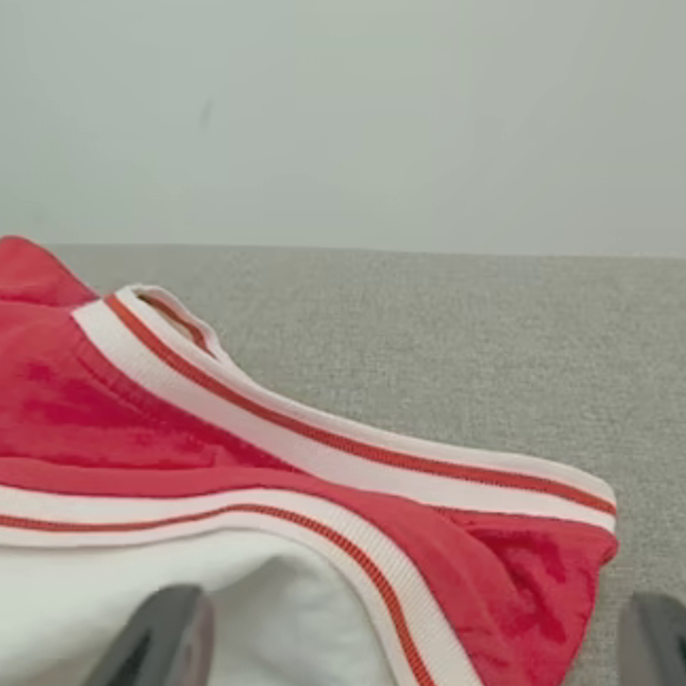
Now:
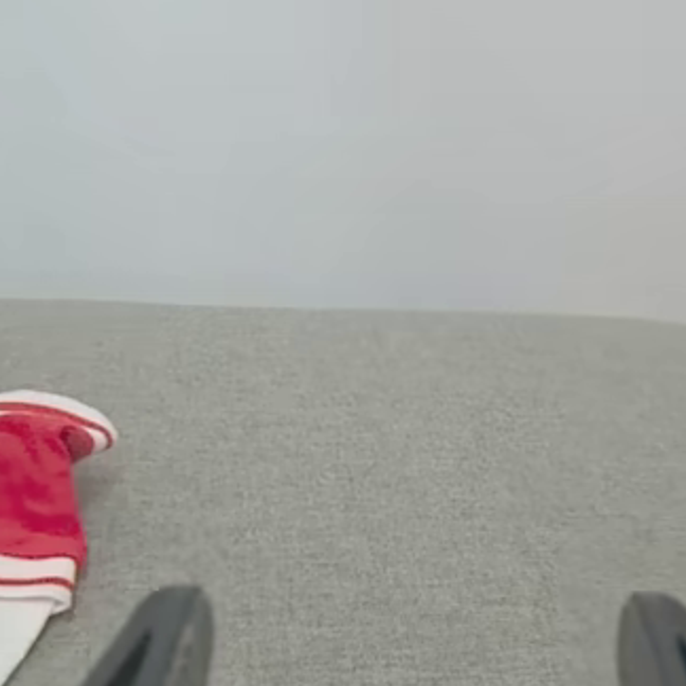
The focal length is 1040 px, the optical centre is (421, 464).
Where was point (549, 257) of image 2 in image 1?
out of view
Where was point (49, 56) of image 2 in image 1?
[266, 8]
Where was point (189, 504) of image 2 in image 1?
[454, 441]
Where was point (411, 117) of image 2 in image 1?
[625, 62]
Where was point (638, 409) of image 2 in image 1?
out of view
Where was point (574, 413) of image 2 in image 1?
out of view
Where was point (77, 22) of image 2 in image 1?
out of view
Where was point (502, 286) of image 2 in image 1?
out of view
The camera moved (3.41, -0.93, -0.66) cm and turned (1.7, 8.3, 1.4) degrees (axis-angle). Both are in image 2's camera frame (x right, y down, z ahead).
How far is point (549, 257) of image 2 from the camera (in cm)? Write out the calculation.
In image 1: out of view, so can't triangulate
Depth by eye ≈ 76.5 cm
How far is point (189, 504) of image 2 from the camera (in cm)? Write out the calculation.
In image 1: (454, 441)
Lens distortion: small
Corrected for the turn = (454, 441) rotated by (-1.7, -8.3, -1.4) degrees = (303, 473)
Parallax in x = 303 - 189 = 114 px
Pixels from centre = 303 - 421 = -118 px
Depth = (focal length * move right - pixels from centre * move ahead) / parallax = (1040 * 3.41 - (-118) * (-0.66)) / 114 = (3546.4 - 77.88) / 114 = 3468.52 / 114 = 30.4 cm
